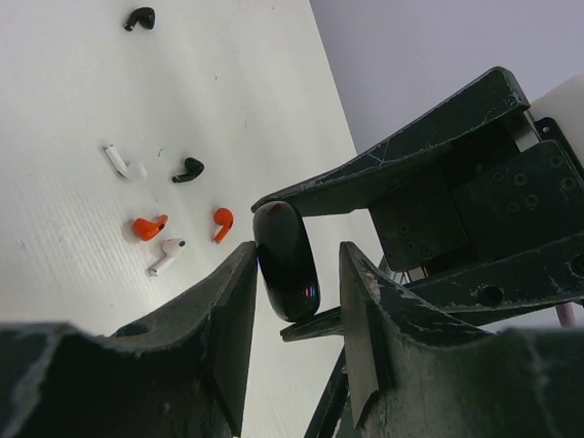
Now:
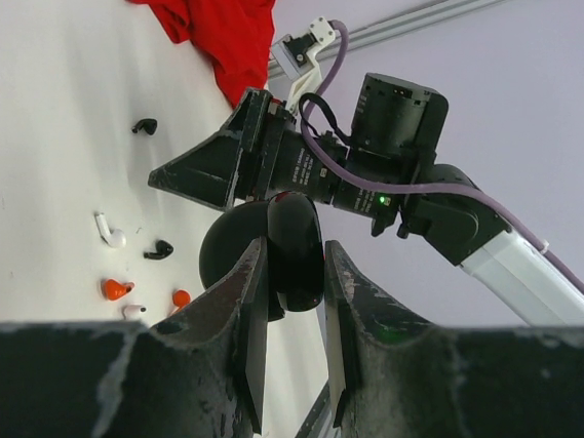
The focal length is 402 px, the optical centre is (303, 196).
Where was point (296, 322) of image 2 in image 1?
hidden
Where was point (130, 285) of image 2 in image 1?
[162, 220]
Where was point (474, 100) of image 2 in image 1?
out of view
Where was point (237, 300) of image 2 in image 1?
on the gripper
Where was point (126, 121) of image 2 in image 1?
[117, 17]
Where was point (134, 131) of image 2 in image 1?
[129, 29]
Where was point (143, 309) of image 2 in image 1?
[182, 243]
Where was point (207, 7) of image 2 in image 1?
out of view
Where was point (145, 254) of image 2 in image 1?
[173, 179]
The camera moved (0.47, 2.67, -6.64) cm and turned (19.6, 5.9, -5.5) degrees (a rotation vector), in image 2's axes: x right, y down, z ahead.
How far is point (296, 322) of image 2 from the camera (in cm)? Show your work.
Match in image 1: hidden, so can't triangulate
Depth ≈ 68.8 cm
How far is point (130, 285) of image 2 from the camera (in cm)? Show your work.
Match in image 1: (162, 220)
Lens distortion: small
Without the rotation = (162, 220) rotated by (-19.6, -5.9, 5.5) degrees = (91, 353)
Disparity in y = 353 - 285 = 68 px
Pixels from centre = 353 - 196 = 157 px
Depth = (focal length * move down - pixels from centre * move ahead) / disparity = (402 * 2.67 - 157 * (-6.64)) / 68 = (1073.34 - (-1042.48)) / 68 = 2115.82 / 68 = 31.1 cm
